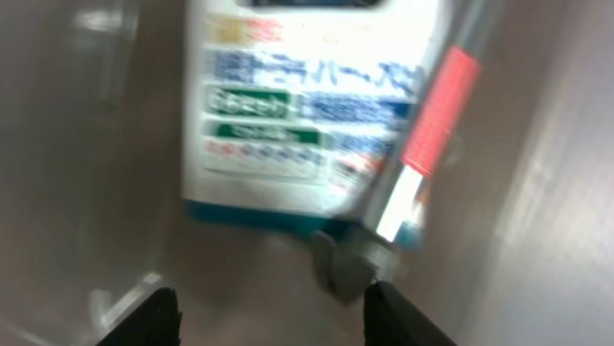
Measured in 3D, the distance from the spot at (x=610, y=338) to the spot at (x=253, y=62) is 16 cm.
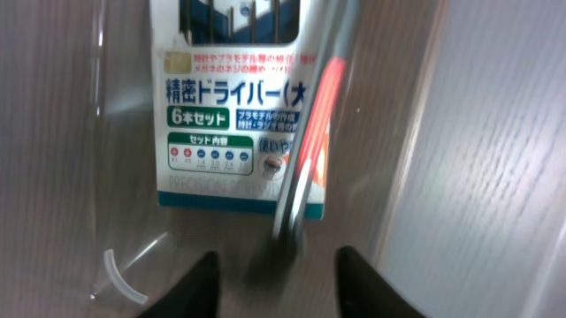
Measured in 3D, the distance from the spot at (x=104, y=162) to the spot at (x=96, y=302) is 9 cm.
